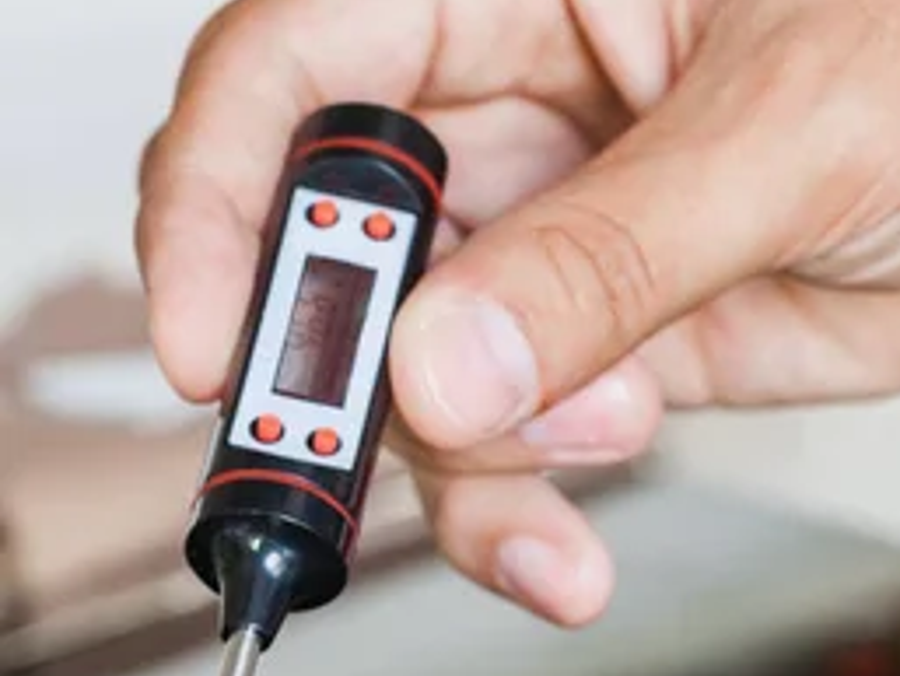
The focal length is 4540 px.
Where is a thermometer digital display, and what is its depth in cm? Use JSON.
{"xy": [323, 330], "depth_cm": 71.9}
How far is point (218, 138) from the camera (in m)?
0.811
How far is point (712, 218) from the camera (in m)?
0.748
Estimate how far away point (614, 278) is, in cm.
72.3
